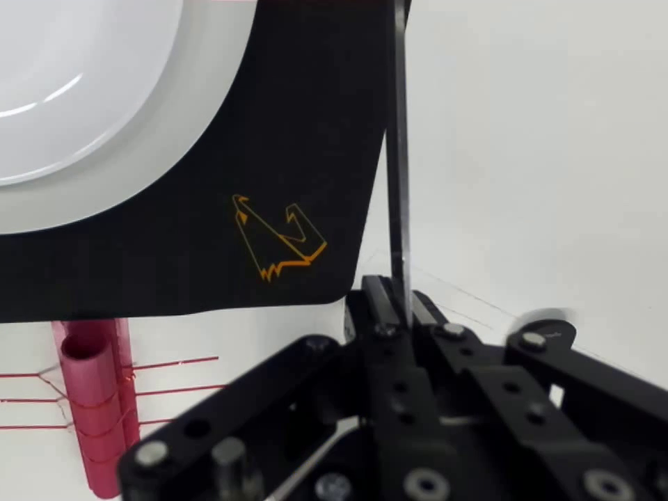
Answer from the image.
### Distance of pixel 656,181 from the lens, in inches? A rough figure will do.
13 inches

### Distance of the black mat at pixel 307,124 from the lens, in inches? A rough figure will do.
10 inches

### Distance of pixel 626,339 from the lens, in inches? A rough figure will do.
17 inches

### Distance of pixel 539,388 from the lens, in inches? A rough figure will do.
4 inches

### Distance of pixel 161,316 from the lens, in inches? A rough figure will do.
12 inches

### Distance of pixel 528,184 from the lens, in inches? A rough figure will do.
12 inches

### How much distance separates the camera from pixel 200,55, in inches? A rough figure will do.
7 inches

### What's the depth of pixel 607,190 in this frame, in inches? A rough figure will do.
13 inches

